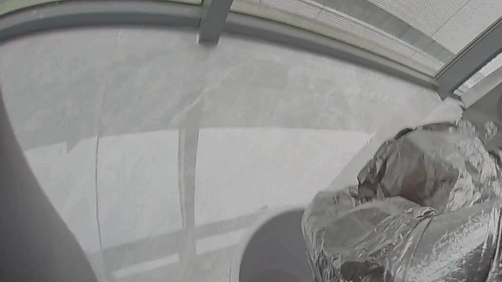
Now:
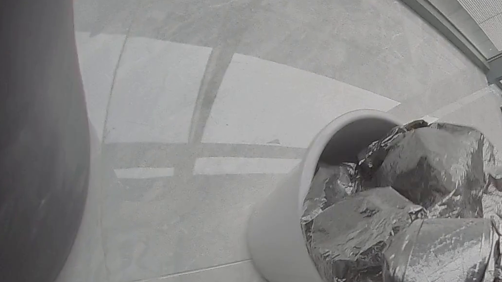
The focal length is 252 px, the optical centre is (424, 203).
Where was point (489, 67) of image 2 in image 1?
[438, 84]
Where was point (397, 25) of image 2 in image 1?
[329, 82]
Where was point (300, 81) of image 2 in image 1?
[247, 174]
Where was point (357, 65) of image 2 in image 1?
[296, 139]
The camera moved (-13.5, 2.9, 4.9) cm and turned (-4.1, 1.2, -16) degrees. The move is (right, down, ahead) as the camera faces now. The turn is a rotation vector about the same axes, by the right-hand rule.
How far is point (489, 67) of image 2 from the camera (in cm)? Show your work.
Match in image 1: (438, 84)
Lens distortion: too large to triangulate
Estimated depth ≈ 159.8 cm
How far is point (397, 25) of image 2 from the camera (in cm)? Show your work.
Match in image 1: (329, 82)
Lens distortion: too large to triangulate
Estimated depth ≈ 79.5 cm
